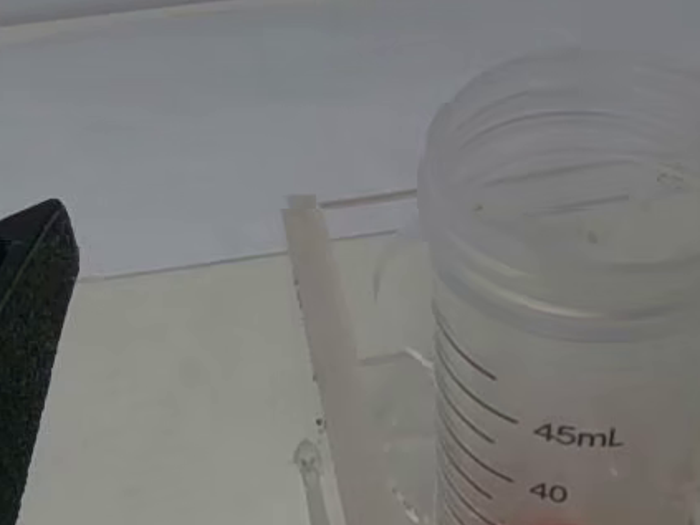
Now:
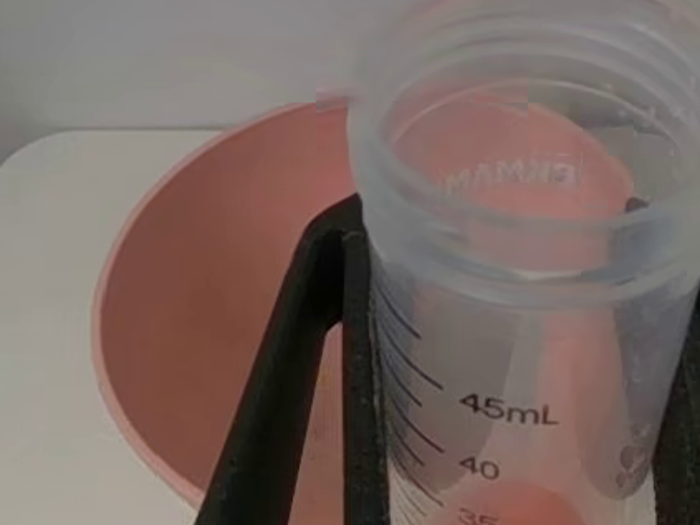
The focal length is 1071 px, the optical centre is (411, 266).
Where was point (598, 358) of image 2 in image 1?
moved
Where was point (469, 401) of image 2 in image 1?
on the gripper
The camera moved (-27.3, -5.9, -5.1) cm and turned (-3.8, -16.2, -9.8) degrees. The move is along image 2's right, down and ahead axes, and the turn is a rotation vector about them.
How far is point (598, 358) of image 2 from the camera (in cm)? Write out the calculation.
Same point in image 1: it moved, so can't triangulate
Depth by eye ≈ 9.6 cm
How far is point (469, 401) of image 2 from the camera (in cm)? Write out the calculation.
Same point in image 1: it moves with the camera, so can't triangulate
Depth by eye ≈ 10.1 cm
